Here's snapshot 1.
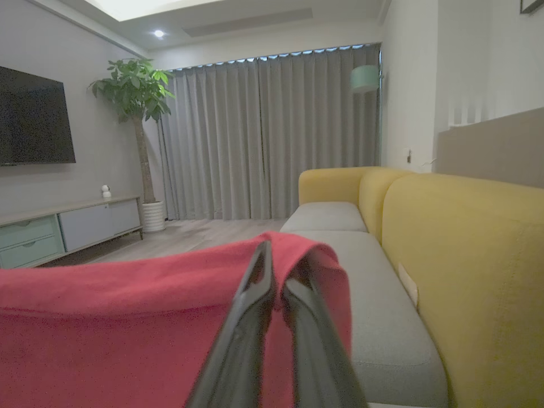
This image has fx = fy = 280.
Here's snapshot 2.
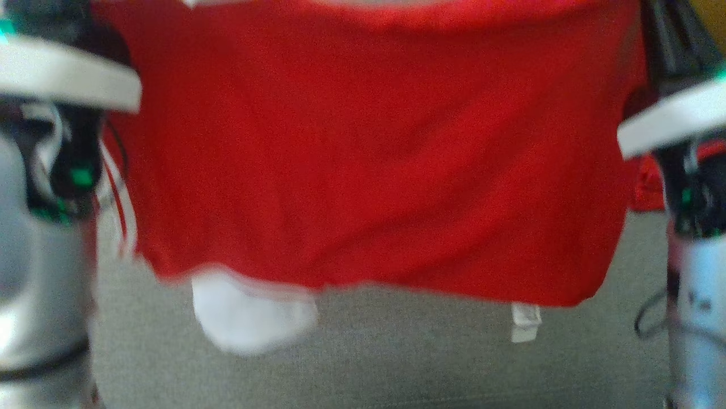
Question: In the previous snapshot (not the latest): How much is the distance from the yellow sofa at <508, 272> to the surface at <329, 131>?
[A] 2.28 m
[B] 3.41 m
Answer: [B]

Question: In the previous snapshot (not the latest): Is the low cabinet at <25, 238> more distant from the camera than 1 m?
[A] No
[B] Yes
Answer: [B]

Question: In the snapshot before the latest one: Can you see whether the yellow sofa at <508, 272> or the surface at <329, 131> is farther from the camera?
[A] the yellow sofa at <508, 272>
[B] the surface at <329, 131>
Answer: [B]

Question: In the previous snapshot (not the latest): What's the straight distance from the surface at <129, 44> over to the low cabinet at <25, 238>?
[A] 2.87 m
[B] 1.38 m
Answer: [A]

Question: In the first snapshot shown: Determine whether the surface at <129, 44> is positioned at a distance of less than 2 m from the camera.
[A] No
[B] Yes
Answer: [A]

